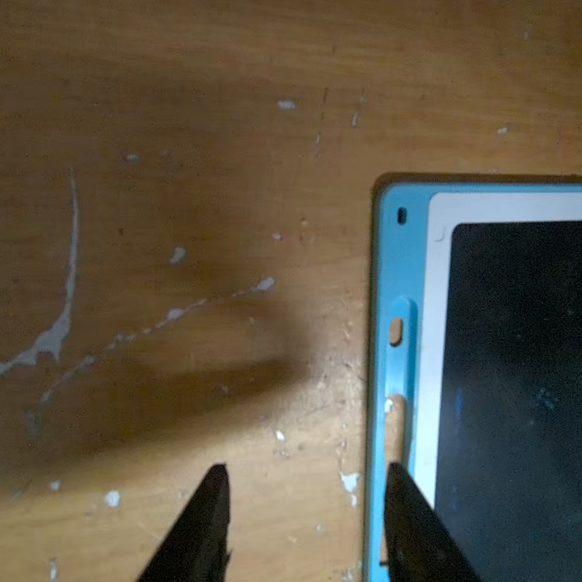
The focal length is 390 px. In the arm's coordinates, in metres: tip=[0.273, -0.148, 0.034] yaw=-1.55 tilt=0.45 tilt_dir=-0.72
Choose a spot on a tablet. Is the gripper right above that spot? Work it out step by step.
Tablet: pixel (535, 291)
Spot straight below the gripper: (272, 423)
Gap right in the image ≈ 0.092 m
Gap up in the image ≈ 0.033 m
Image right, in the arm's axes = (cos(yaw), sin(yaw)) = (cos(-1.55), sin(-1.55)) = (0.021, -1.000)
Image up, in the arm's axes = (-sin(yaw), cos(yaw)) = (1.000, 0.021)
Move = gap right · image right + gap up · image up = 0.092 · (0.021, -1.000) + 0.033 · (1.000, 0.021) = (0.035, -0.091) m
Target = tip + move = (0.273, -0.148) + (0.035, -0.091) = (0.308, -0.239) m
Length of the move = √(0.035² + (-0.091)²) = 0.097 m
Lined up (within 0.02 m)? 0.097 ≥ 0.02, so no
